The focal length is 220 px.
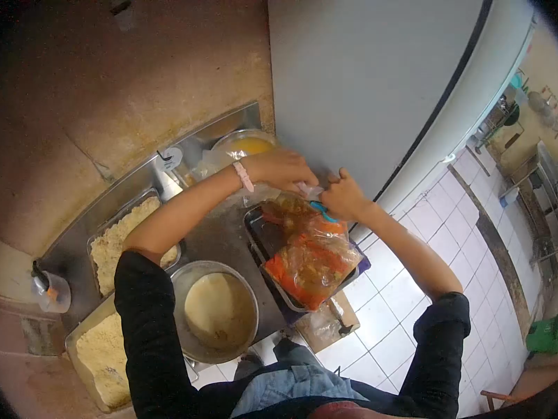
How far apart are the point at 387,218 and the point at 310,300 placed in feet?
0.876

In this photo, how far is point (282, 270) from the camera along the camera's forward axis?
49.9 centimetres

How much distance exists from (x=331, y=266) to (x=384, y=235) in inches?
7.56

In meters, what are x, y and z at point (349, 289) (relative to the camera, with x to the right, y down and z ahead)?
(0.472, 0.531, 1.312)

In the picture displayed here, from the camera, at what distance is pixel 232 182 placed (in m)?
0.311

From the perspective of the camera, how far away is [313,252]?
19.79 inches

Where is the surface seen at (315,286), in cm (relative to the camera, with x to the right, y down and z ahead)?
(8.5, 17.9, 47.8)

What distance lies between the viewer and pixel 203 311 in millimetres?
496

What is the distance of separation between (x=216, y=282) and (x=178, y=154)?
0.364m

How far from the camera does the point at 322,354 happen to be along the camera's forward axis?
1.150 meters

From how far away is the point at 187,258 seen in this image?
0.618 m

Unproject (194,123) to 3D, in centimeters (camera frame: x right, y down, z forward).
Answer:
(-24.9, -25.6, 56.2)

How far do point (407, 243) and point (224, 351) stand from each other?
44.3cm

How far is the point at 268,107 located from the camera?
2.168 feet

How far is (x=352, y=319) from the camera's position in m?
0.860

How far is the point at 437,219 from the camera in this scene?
147.8cm
